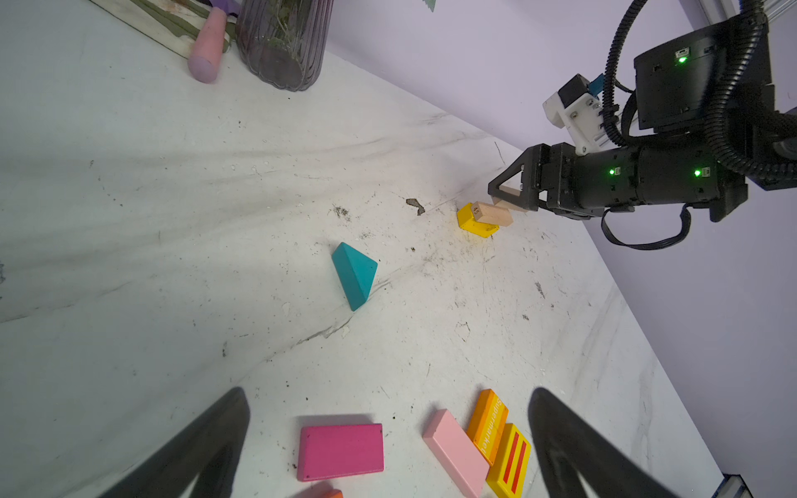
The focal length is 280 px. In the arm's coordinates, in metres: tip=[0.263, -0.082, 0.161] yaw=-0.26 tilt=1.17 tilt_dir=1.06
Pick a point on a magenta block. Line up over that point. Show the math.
Magenta block: at (338, 450)
Where the gripper would land: (283, 440)
Error right in the image ≈ 0.035 m
Error up in the image ≈ -0.005 m
Image right, in the arm's axes = (cos(yaw), sin(yaw)) = (cos(-0.26), sin(-0.26)) = (0.966, -0.257)
Image up, in the arm's axes = (-sin(yaw), cos(yaw)) = (0.257, 0.966)
Move = error right × image right + error up × image up = 0.035 × (0.966, -0.257) + (-0.005) × (0.257, 0.966) = (0.033, -0.014) m
Goal = tip + move = (0.263, -0.082) + (0.033, -0.014) = (0.296, -0.096) m
Distance to move = √(0.033² + (-0.014)²) = 0.036 m
Lined up before the move (within 0.02 m)? 0.036 ≥ 0.02, so no
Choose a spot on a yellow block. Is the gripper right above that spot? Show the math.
Yellow block: at (491, 412)
Where the gripper would land: (283, 440)
Error right in the image ≈ 0.195 m
Error up in the image ≈ 0.026 m
Image right, in the arm's axes = (cos(yaw), sin(yaw)) = (cos(-0.26), sin(-0.26)) = (0.966, -0.257)
Image up, in the arm's axes = (-sin(yaw), cos(yaw)) = (0.257, 0.966)
Move = error right × image right + error up × image up = 0.195 × (0.966, -0.257) + 0.026 × (0.257, 0.966) = (0.195, -0.025) m
Goal = tip + move = (0.263, -0.082) + (0.195, -0.025) = (0.458, -0.107) m
Distance to move = √(0.195² + (-0.025)²) = 0.197 m
Lined up (within 0.02 m)? 0.197 ≥ 0.02, so no
